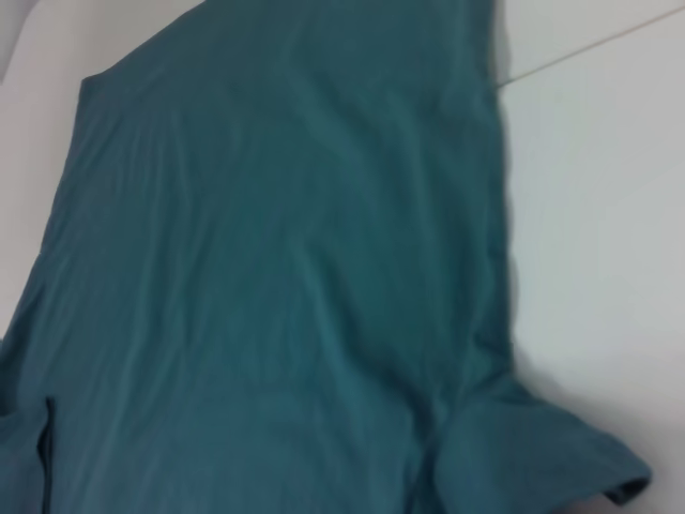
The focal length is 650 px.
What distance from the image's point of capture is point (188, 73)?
0.630 m

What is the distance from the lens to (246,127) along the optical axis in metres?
0.527

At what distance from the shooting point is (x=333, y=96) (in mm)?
471

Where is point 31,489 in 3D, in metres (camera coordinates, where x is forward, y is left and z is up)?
(0.502, 0.244, -0.177)

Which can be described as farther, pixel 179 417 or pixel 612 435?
pixel 179 417

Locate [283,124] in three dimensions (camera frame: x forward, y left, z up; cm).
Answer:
(49.8, 5.1, 10.4)

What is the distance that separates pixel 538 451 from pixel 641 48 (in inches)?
8.08

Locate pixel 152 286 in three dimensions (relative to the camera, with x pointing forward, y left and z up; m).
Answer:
(0.519, 0.157, -0.021)

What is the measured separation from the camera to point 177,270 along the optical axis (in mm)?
507

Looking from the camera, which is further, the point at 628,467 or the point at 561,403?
the point at 561,403

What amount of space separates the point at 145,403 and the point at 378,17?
0.325 metres

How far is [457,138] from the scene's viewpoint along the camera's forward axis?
37.5 cm

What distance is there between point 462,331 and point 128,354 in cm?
29.0

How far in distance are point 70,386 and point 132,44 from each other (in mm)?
416

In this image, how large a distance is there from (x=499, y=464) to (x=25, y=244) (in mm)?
612

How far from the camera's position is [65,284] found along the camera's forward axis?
2.011ft

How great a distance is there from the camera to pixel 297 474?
354mm

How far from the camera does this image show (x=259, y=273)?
1.452ft

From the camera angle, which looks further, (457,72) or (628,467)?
(457,72)

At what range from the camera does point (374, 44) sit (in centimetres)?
46.6

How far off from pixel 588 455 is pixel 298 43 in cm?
39.5

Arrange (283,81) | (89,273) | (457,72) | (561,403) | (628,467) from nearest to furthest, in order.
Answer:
(628,467) → (561,403) → (457,72) → (283,81) → (89,273)

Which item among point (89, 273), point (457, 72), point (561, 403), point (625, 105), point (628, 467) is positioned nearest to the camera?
point (628, 467)
